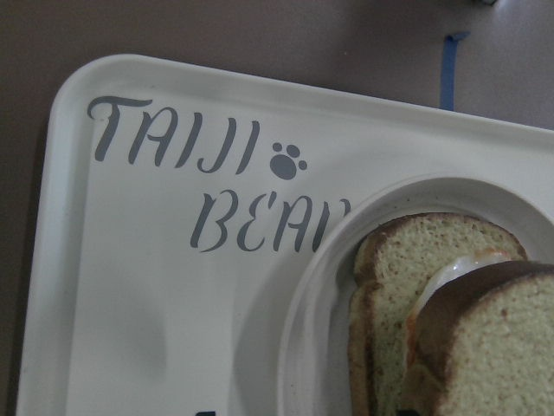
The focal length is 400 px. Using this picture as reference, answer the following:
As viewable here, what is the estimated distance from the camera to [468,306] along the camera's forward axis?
0.525 ft

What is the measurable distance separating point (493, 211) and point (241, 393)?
17.2cm

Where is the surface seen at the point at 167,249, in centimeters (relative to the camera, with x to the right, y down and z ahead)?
(-5.0, 1.8, 18.5)

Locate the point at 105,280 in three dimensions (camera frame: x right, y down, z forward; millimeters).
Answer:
(-75, 31, 176)

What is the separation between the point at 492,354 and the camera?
160 mm

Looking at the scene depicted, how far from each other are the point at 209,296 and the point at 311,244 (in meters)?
0.056

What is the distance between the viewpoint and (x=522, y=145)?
0.255 m

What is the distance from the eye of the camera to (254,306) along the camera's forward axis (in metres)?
0.193

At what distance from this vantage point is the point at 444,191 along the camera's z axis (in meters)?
0.222

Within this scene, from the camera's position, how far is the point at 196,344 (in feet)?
0.602

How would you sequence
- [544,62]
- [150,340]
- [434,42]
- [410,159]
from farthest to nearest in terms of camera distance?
1. [544,62]
2. [434,42]
3. [410,159]
4. [150,340]

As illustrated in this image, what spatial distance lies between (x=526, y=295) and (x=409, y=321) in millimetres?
49

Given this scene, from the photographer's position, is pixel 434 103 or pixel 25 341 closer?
pixel 25 341

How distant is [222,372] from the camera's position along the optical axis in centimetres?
18.5

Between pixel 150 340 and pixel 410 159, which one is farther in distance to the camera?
pixel 410 159

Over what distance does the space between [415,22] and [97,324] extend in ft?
0.799

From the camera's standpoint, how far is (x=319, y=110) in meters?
0.216

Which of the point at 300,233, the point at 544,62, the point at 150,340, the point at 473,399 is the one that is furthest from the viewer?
the point at 544,62

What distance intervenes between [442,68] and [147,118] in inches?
7.06

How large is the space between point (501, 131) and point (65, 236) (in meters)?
0.248

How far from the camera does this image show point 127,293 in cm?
17.8

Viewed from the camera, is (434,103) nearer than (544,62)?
Yes

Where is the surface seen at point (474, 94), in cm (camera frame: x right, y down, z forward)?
(12.4, -7.3, 25.3)
